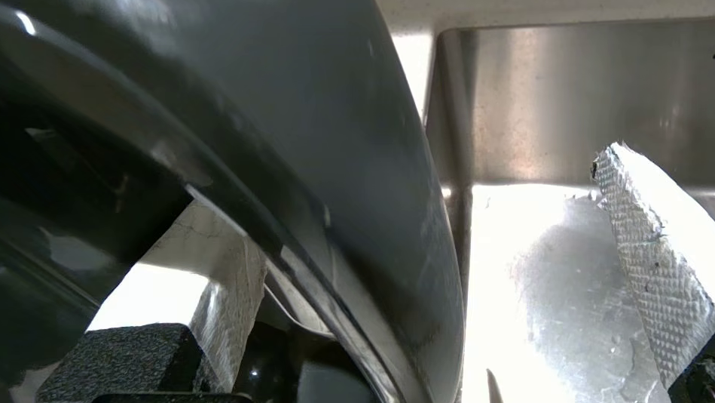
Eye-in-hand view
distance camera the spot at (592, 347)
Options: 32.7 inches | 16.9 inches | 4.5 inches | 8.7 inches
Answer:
16.9 inches
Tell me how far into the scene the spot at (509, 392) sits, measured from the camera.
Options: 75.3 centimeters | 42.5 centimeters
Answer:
42.5 centimeters
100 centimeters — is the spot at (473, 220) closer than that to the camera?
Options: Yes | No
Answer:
Yes
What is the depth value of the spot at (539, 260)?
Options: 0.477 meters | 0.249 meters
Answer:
0.477 meters
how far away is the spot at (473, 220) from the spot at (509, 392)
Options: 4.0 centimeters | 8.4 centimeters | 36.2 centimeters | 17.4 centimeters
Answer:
17.4 centimeters
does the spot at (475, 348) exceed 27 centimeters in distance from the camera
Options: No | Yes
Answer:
Yes
